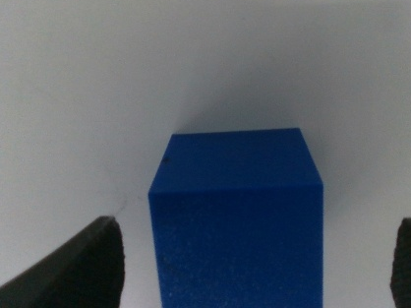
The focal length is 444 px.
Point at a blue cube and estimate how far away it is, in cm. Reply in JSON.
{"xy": [238, 214], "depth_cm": 13.7}
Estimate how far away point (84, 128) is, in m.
0.178
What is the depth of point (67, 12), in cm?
16.7
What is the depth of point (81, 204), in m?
0.192
